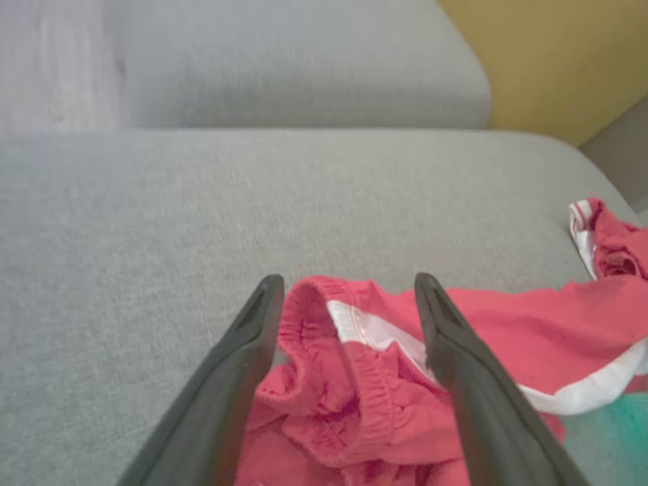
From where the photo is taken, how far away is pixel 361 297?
16.5 cm

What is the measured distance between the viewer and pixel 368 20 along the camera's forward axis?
47.0cm

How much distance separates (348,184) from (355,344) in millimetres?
169

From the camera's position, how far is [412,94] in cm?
48.0

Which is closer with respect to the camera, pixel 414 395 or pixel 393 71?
pixel 414 395

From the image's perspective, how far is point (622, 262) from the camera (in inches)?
11.89

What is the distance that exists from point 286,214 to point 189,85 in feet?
0.74

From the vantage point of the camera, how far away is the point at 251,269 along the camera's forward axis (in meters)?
0.21

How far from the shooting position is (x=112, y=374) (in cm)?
16.0

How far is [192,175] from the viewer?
242mm

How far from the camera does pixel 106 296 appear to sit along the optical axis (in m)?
0.18

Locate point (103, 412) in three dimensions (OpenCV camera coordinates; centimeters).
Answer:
(-10.2, 7.8, 15.2)

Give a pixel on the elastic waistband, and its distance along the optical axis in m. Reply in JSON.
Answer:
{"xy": [312, 316], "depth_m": 0.168}

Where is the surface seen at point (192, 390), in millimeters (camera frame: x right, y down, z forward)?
(-27, 31, 68)

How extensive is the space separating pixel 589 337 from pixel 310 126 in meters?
0.37

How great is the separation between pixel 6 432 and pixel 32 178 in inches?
5.74

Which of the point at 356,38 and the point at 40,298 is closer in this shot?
the point at 40,298

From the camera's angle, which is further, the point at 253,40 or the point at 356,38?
the point at 356,38
